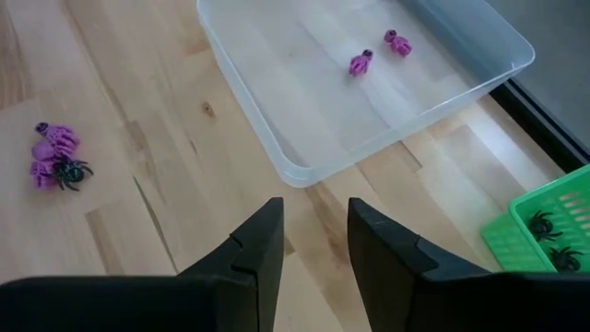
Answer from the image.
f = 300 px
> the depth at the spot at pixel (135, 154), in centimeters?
26.0 centimeters
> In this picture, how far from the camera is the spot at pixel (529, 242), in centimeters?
20.6 centimeters
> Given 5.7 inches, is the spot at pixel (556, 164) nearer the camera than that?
no
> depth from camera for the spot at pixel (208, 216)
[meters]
0.246 meters
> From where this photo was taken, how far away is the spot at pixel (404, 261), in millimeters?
66 millimeters
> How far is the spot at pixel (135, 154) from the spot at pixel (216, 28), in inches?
6.4 inches
